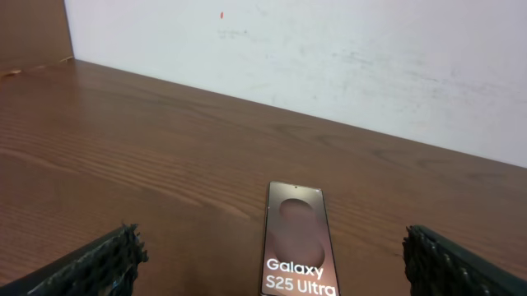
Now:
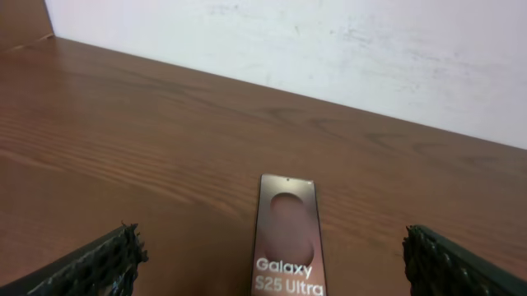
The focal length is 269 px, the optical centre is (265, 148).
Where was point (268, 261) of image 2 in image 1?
[279, 262]
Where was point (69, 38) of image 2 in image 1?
[87, 60]
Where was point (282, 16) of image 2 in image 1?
[287, 40]
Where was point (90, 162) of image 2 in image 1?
[102, 166]
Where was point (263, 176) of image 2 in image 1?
[272, 183]
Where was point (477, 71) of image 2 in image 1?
[474, 91]
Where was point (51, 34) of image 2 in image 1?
[71, 57]
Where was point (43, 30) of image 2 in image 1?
[65, 52]
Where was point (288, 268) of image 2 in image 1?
[299, 269]
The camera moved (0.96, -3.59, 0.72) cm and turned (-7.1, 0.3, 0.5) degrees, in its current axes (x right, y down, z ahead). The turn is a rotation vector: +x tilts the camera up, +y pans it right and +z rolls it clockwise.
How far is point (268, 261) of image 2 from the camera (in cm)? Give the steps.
In image 1: (279, 262)
Lens distortion: small
Corrected for the turn = (279, 262) rotated by (7.1, -0.3, -0.5) degrees = (278, 224)
Shift in y = 224 - 261 = -37 px
Pixels from centre = 224 - 148 = 76 px
Depth = (focal length * move down - pixels from centre * move ahead) / shift = (269 * (-3.59) - 76 * 0.72) / (-37) = (-965.71 - 54.72) / (-37) = -1020.43 / (-37) = 27.6 cm
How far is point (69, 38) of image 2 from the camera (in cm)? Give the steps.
In image 1: (87, 60)
Lens distortion: small
Corrected for the turn = (87, 60) rotated by (7.1, -0.3, -0.5) degrees = (75, 23)
Shift in y = 23 - 38 = -15 px
Pixels from centre = 23 - 148 = -125 px
Depth = (focal length * move down - pixels from centre * move ahead) / shift = (269 * (-3.59) - (-125) * 0.72) / (-15) = (-965.71 - (-90)) / (-15) = -875.71 / (-15) = 58.4 cm
